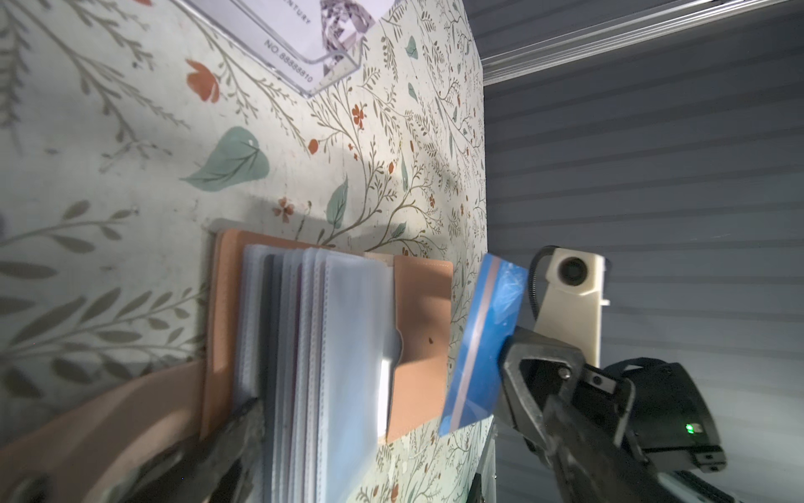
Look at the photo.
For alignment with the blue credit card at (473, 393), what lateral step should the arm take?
My estimate is 1.6 inches to the right.
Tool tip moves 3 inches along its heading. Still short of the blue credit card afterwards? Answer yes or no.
no
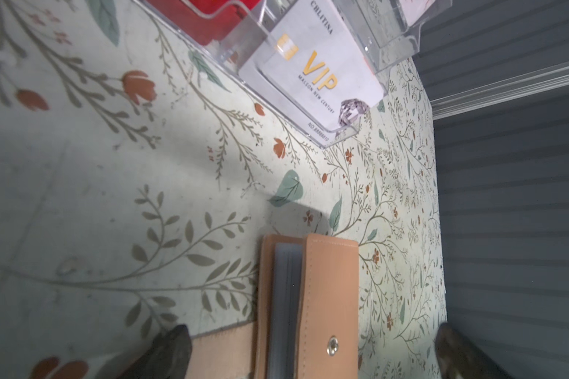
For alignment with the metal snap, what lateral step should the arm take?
My estimate is 0.5 inches to the right.
